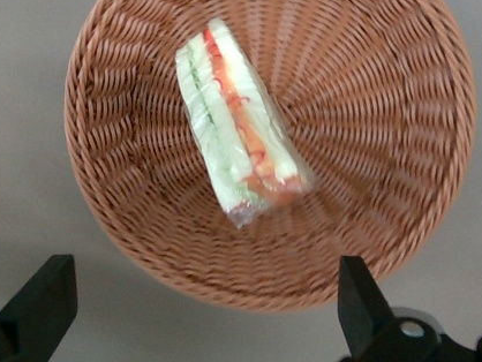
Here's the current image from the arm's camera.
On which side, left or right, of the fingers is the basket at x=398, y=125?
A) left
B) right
B)

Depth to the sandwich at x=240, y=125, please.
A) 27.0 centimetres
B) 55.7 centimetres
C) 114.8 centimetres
A)

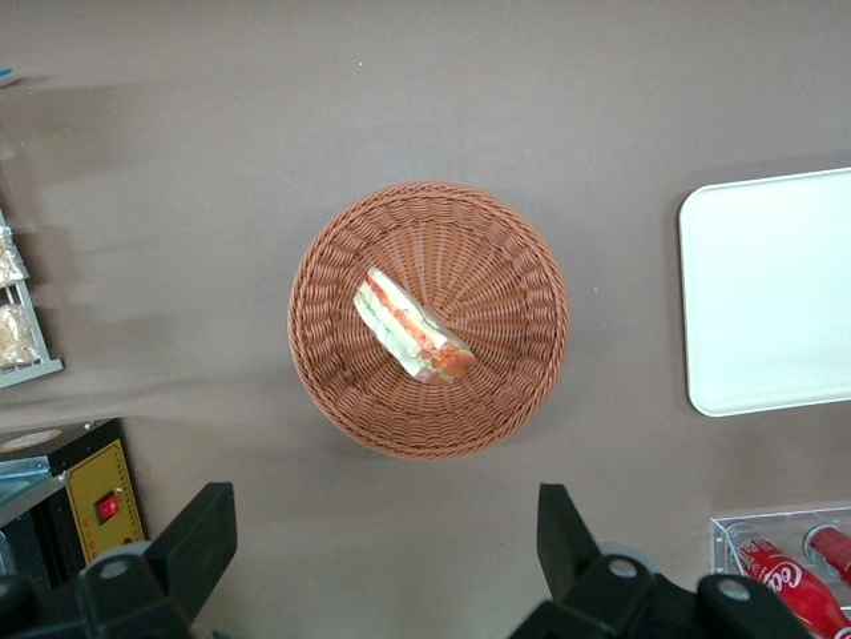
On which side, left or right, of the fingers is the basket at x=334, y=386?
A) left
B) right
A)

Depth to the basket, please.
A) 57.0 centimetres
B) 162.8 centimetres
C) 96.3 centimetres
A)

